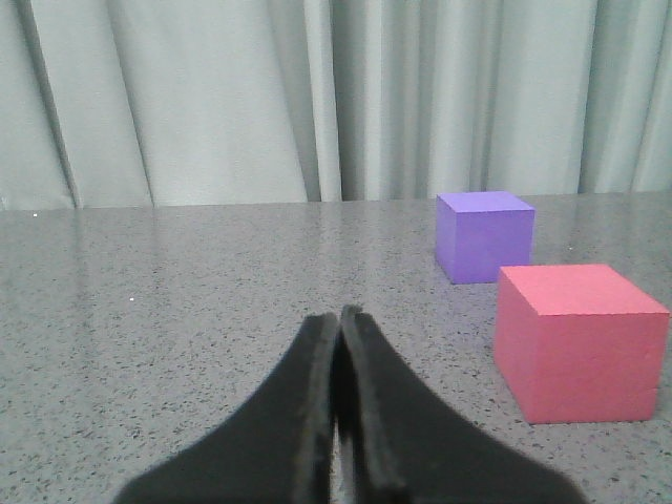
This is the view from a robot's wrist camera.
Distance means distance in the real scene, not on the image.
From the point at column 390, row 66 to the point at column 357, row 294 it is 345 millimeters.
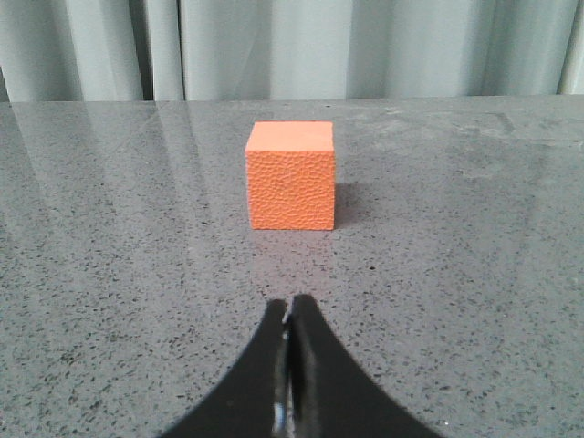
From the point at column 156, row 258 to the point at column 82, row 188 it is 144 millimeters.
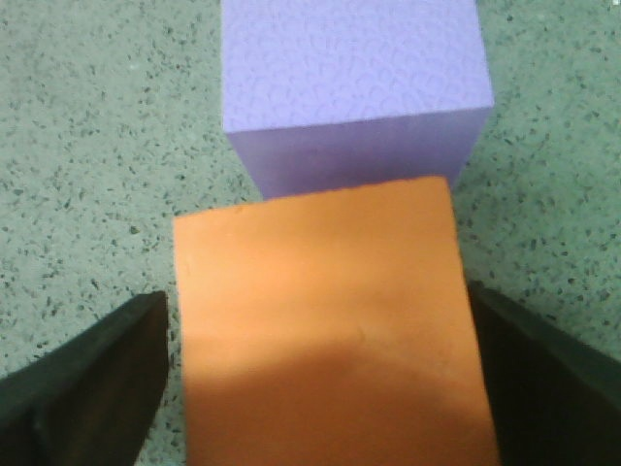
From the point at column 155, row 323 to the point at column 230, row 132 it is 45 millimeters.
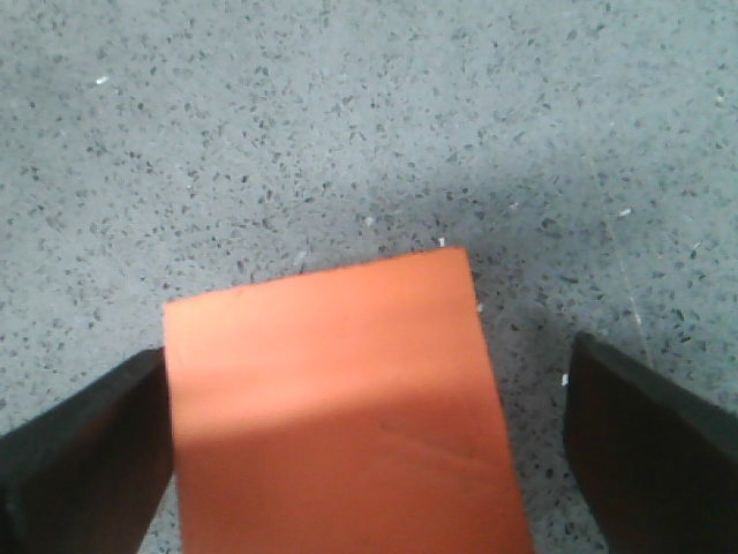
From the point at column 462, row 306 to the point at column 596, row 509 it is 40 millimeters.
